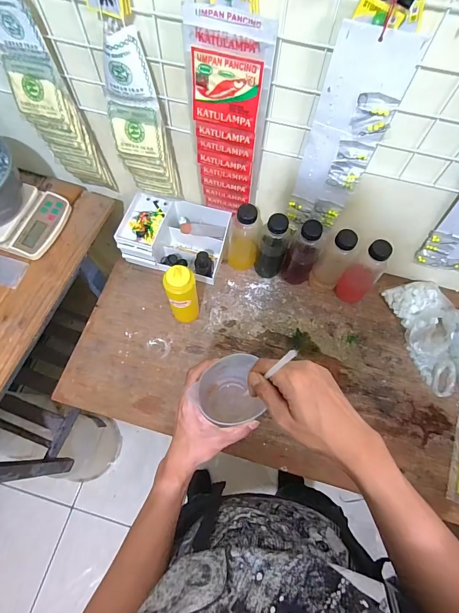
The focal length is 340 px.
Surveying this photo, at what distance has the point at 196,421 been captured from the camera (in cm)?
47.1

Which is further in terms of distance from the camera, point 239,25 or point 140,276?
point 140,276

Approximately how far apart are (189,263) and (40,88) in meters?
0.429

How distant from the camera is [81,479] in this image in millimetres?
1314

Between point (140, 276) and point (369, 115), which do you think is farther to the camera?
point (140, 276)

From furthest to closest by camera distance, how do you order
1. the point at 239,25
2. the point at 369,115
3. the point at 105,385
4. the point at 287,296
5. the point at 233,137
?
the point at 287,296
the point at 105,385
the point at 233,137
the point at 369,115
the point at 239,25

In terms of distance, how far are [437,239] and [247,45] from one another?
49.2cm

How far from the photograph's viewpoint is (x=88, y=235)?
75.5 cm

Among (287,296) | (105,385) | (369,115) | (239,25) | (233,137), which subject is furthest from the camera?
(287,296)

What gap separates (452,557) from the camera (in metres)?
0.313

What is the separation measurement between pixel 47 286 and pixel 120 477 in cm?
95.2

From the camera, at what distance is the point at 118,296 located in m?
0.788

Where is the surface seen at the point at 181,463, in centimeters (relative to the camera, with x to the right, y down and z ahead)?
(-6.5, 21.2, 45.5)

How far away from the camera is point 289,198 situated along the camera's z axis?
0.680 metres

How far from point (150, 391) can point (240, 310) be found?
270mm

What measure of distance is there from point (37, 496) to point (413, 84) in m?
1.612

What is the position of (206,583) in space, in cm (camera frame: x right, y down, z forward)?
(-2.0, 24.6, 30.0)

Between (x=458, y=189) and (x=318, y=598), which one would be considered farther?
(x=458, y=189)

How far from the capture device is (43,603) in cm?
115.9

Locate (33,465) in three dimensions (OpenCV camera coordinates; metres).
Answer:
(-0.513, 0.416, 0.883)

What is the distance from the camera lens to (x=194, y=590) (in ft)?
0.948

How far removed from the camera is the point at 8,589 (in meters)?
1.174

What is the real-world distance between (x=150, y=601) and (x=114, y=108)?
65.8 centimetres
